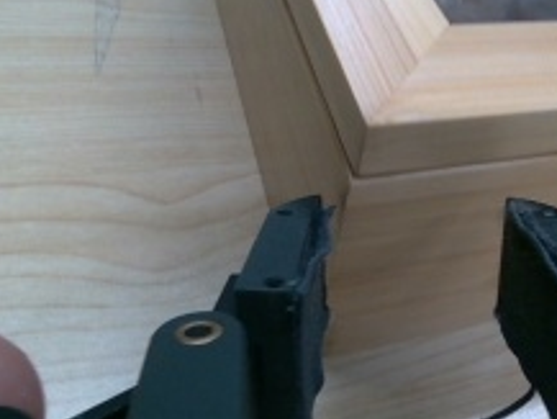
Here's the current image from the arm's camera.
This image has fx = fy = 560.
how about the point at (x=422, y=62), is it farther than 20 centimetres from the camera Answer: no
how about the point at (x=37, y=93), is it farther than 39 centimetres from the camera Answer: no
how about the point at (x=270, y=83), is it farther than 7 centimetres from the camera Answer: yes
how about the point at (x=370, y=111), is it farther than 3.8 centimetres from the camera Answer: yes
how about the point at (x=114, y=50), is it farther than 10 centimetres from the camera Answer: yes
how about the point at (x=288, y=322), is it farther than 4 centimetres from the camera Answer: yes
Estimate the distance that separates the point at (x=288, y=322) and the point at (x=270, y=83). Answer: 9.9 centimetres
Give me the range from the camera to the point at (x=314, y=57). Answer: 10.2 centimetres
